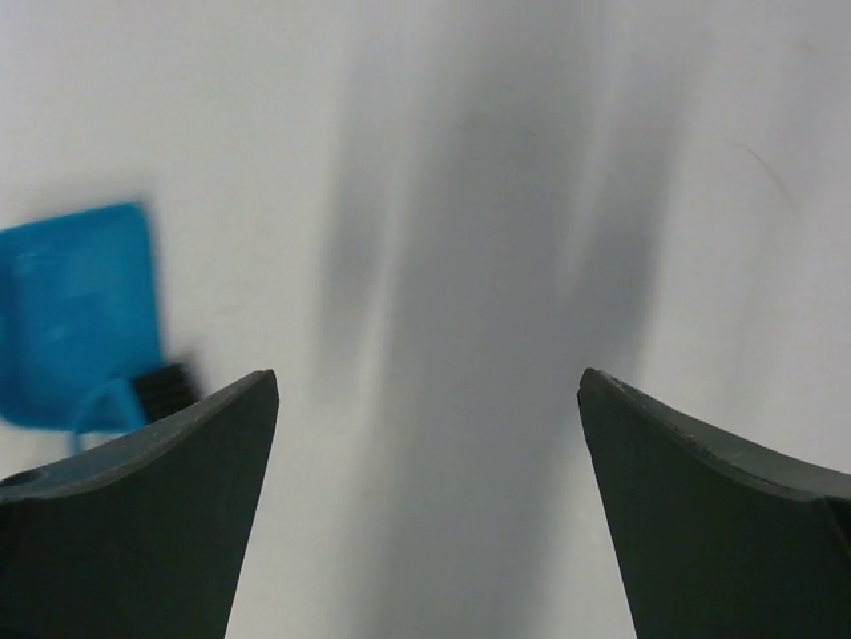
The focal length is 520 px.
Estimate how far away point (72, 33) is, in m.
0.303
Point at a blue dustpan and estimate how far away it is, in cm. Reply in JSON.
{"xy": [77, 298], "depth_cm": 30.4}
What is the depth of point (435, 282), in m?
0.243
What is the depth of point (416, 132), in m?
0.242
